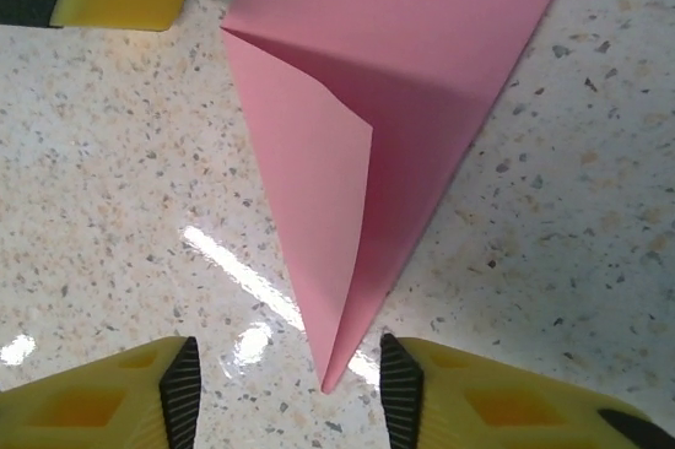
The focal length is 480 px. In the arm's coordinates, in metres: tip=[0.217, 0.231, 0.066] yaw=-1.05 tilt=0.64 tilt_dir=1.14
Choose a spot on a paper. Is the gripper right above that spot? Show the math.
Paper: at (381, 68)
Spot straight below the gripper: (368, 302)
Offset right in the image ≈ 0.005 m
Offset up in the image ≈ 0.073 m
Image right, in the arm's axes = (cos(yaw), sin(yaw)) = (cos(-1.05), sin(-1.05)) = (0.498, -0.867)
Image up, in the arm's axes = (-sin(yaw), cos(yaw)) = (0.867, 0.498)
Move = offset right × image right + offset up × image up = 0.005 × (0.498, -0.867) + 0.073 × (0.867, 0.498) = (0.066, 0.032) m
New position = tip + move = (0.217, 0.231) + (0.066, 0.032) = (0.283, 0.263) m
Distance to move = √(0.066² + 0.032²) = 0.073 m
Lined up (within 0.02 m)? 0.073 ≥ 0.02, so no
